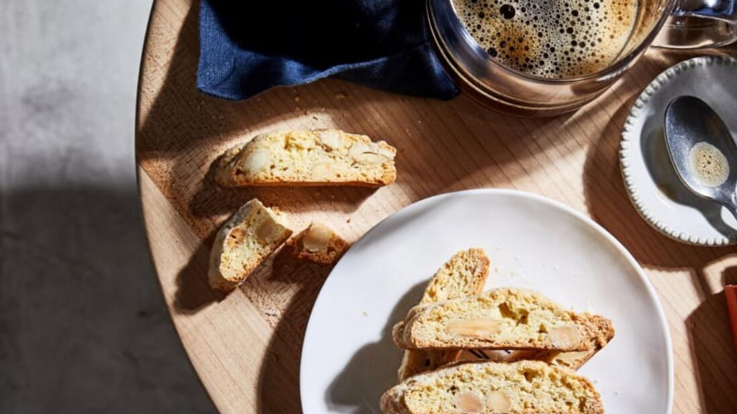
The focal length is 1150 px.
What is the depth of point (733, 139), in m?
0.555
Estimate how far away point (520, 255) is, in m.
0.551
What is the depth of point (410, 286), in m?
0.550
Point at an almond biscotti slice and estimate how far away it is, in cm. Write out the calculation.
Location: (495, 392)
Endpoints: (383, 393), (596, 390)
Apparent size = √((596 - 383)² + (393 - 390)²) = 213 px
True size ≈ 9.7 cm
Depth = focal length × true size / apparent size = 1150 × 9.7 / 213 = 52.4 cm
